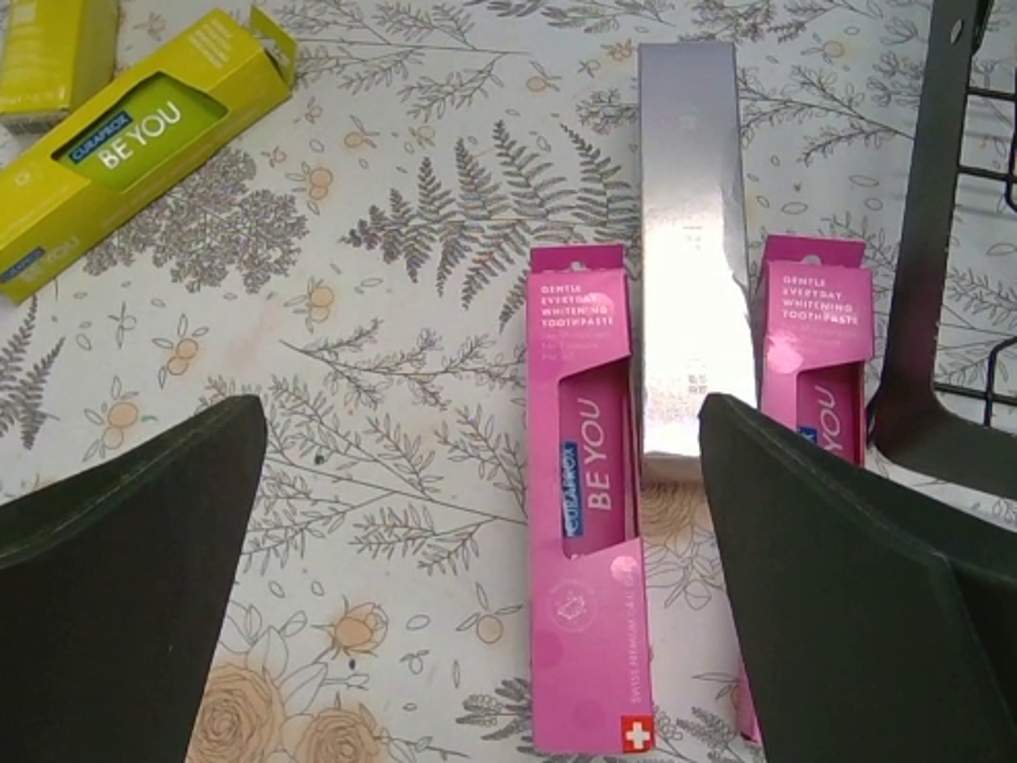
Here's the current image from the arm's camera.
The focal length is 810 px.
From the image, the width of the pink box seen at (x=593, y=702) is estimated at 3.8 centimeters.
Measured end to end, the pink box seen at (x=593, y=702) is approximately 17.3 centimeters.
Looking through the camera, the yellow toothpaste box seen at (x=60, y=42) is about 37.1 centimeters away.
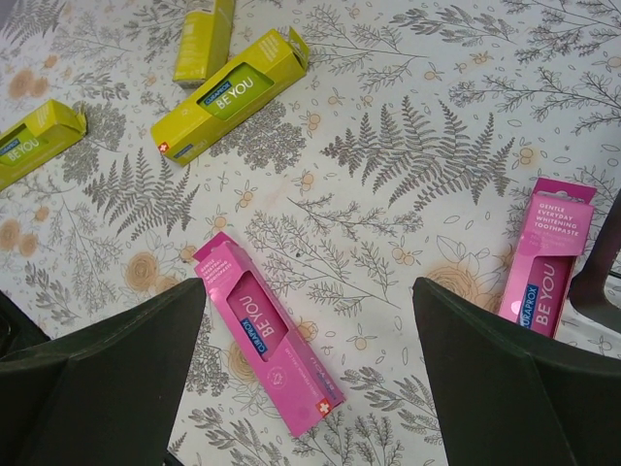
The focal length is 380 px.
From the image, the width of the yellow toothpaste box seen at (x=275, y=62) is estimated at 4.9 centimeters.
Measured end to end, the yellow toothpaste box seen at (x=275, y=62) is approximately 17.1 centimeters.
Looking through the camera, the pink box seen at (x=303, y=392) is about 27.1 centimeters away.
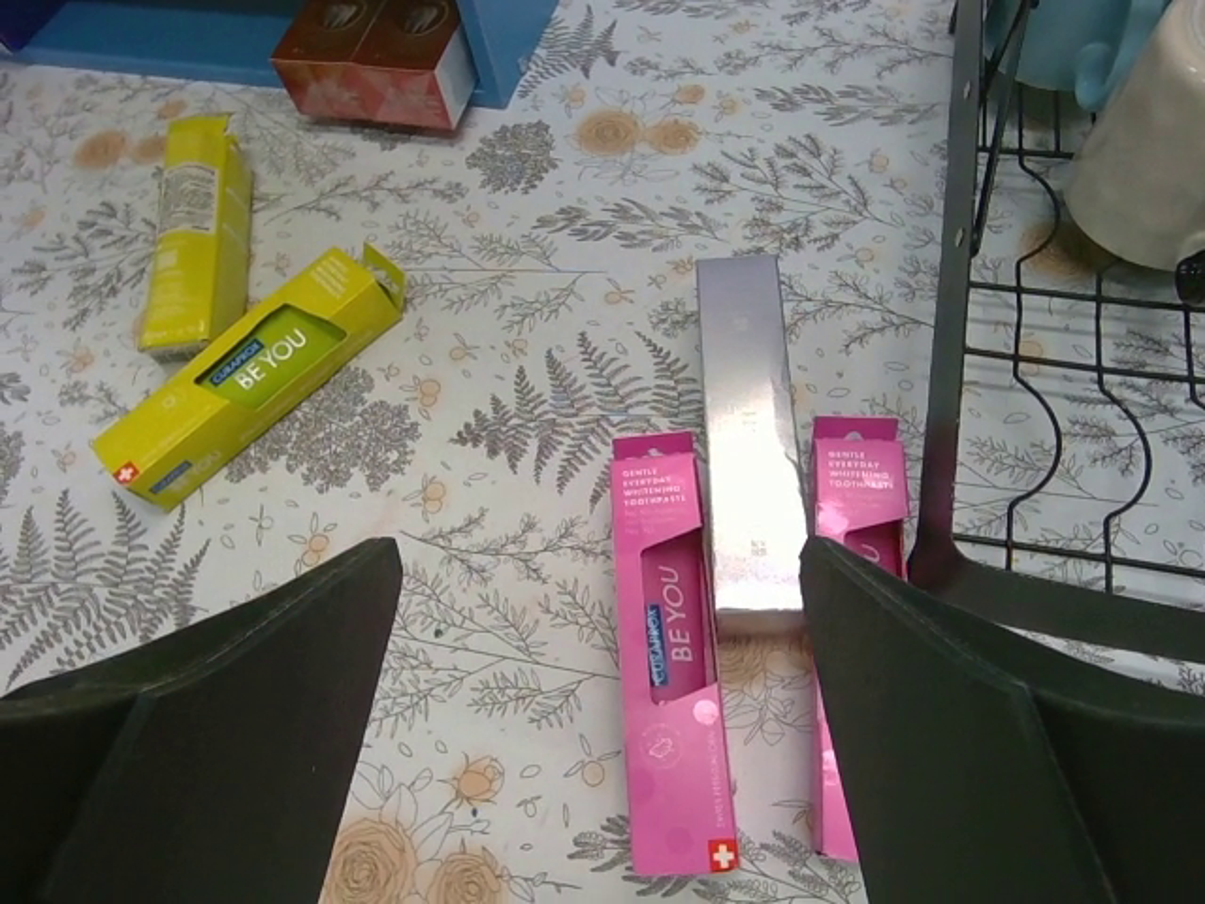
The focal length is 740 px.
Looking through the camera, the pink box seen at (x=674, y=744) is about 26.5 centimeters away.
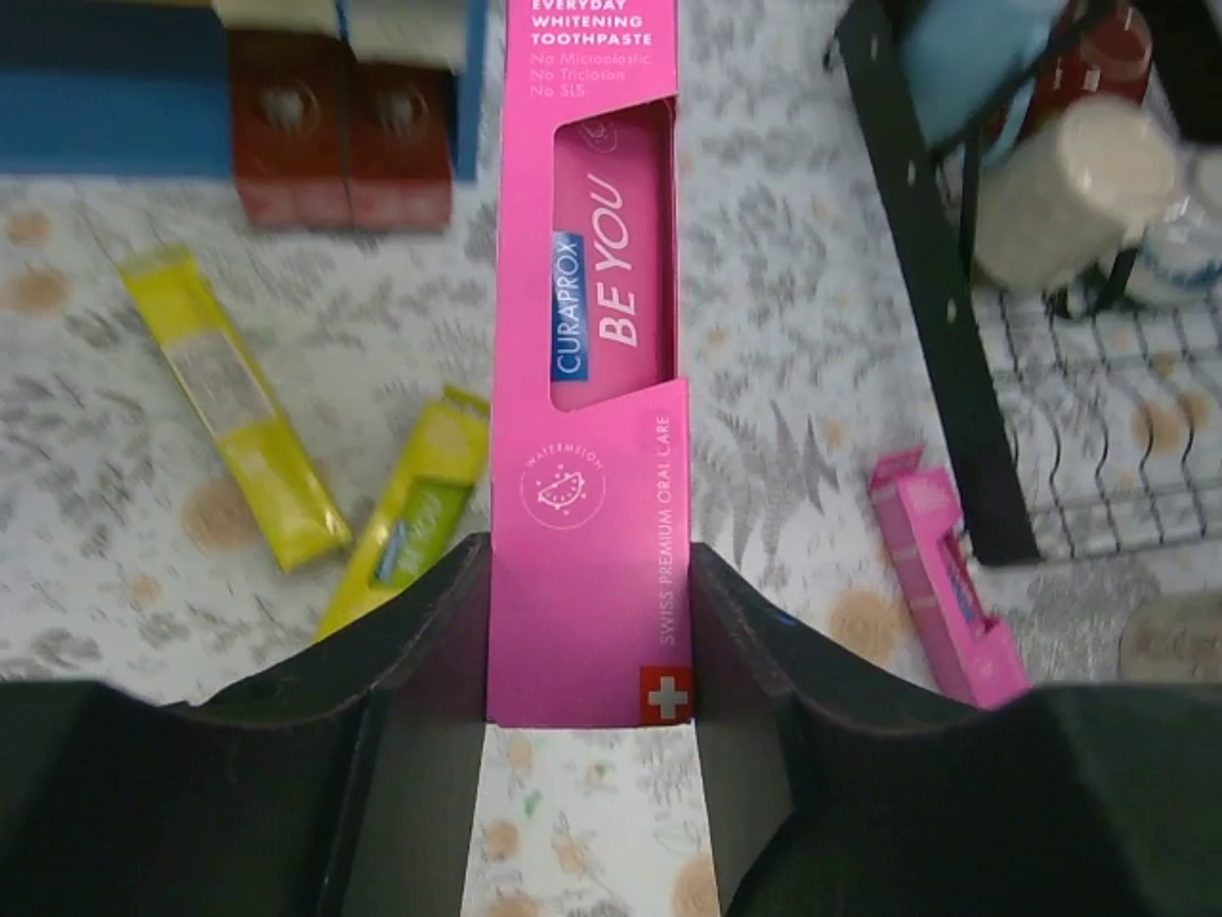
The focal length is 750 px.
Looking through the camera, the pink box seen at (x=592, y=526) is about 13.5 centimeters away.
